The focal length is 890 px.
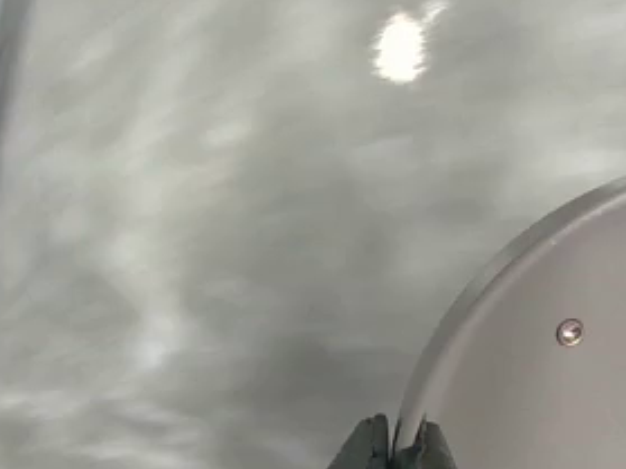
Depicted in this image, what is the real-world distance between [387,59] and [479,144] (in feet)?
0.113

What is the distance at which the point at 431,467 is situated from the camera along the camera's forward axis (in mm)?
114

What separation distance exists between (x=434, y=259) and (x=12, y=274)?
11.2 cm

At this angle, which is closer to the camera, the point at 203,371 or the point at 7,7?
the point at 7,7

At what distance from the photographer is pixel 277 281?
247 millimetres

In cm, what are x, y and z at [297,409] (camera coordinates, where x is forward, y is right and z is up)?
(25.5, -0.4, -5.1)

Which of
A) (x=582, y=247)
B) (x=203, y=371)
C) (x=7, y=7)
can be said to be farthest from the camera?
(x=203, y=371)

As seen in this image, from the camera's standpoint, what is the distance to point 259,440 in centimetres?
25.5

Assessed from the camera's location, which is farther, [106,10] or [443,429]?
[106,10]

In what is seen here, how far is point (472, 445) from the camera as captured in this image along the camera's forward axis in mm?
143

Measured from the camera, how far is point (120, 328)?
245mm

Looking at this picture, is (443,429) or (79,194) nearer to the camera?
(443,429)

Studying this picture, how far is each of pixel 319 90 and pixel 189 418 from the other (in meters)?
0.098

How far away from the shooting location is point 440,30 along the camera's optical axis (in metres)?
0.238

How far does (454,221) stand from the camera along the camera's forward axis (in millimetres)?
249

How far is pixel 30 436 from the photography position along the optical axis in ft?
0.814

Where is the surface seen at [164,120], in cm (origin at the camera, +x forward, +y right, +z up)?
(23.5, -3.7, 2.8)

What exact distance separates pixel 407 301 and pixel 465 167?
0.136 feet

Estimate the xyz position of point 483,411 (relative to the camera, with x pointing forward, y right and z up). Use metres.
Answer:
(0.142, 0.028, -0.029)

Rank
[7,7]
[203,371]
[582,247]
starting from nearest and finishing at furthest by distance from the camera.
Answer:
1. [582,247]
2. [7,7]
3. [203,371]

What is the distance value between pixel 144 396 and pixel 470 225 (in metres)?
0.103

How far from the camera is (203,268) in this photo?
0.244 meters
